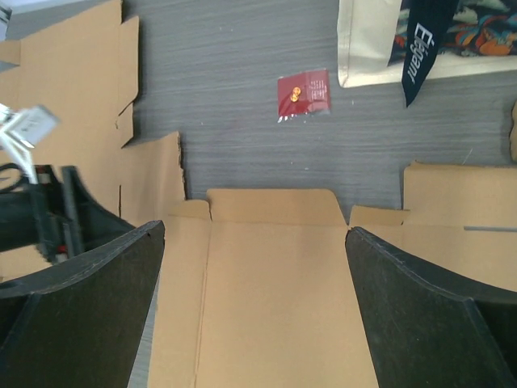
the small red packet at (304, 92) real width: 70 mm.
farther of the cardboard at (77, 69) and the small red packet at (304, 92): The cardboard.
